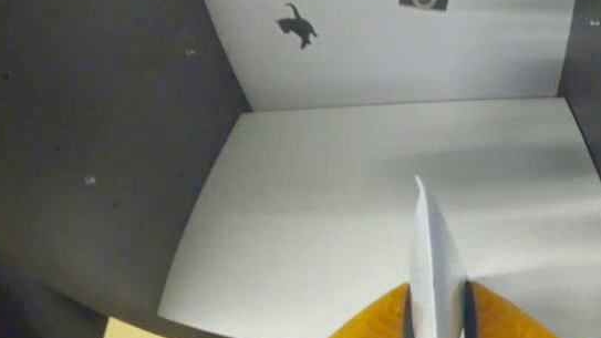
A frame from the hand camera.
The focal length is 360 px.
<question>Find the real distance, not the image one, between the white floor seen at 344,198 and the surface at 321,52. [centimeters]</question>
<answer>17.4 cm</answer>
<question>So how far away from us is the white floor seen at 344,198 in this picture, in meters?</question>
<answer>0.295 m</answer>
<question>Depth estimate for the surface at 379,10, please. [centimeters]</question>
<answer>29.8 cm</answer>
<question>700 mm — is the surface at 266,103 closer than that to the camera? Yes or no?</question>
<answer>yes</answer>
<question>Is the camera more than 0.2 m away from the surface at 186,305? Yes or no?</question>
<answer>yes</answer>
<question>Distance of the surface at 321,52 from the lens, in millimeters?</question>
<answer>355 mm</answer>
